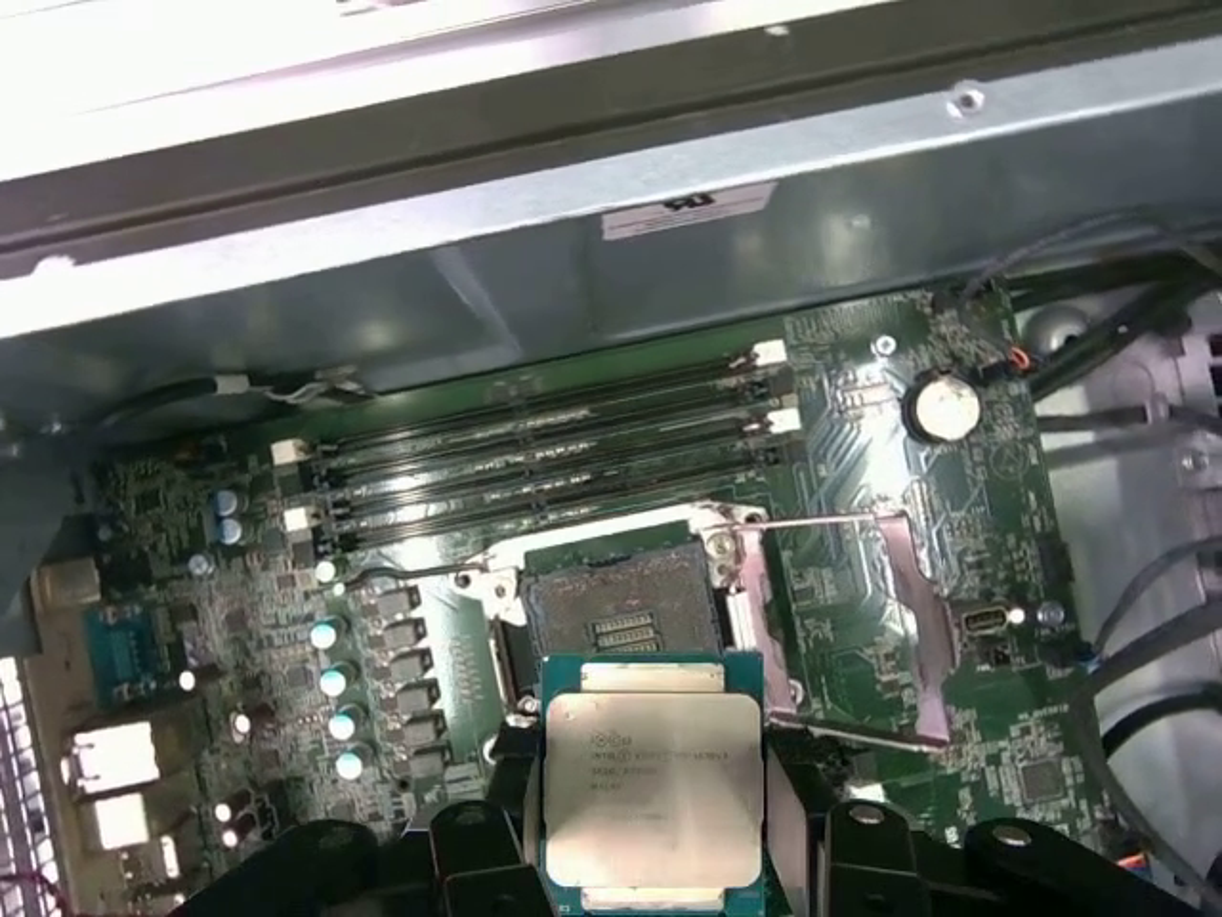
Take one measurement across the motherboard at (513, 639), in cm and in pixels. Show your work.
True size ≈ 30.6 cm
Edge pixels: (96, 701), (1065, 558)
Size in pixels = √((1065 − 96)² + (701 − 558)²) = 979 px
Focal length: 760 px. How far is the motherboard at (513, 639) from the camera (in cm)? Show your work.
Depth = focal length × true size / size in pixels = 760 × 30.6 / 979 = 23.8 cm
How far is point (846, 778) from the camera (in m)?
0.23
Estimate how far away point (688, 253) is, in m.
0.16
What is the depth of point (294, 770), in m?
0.24
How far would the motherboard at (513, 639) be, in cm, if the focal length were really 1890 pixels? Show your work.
Depth = focal length × true size / size in pixels = 1890 × 30.6 / 979 = 59.1 cm
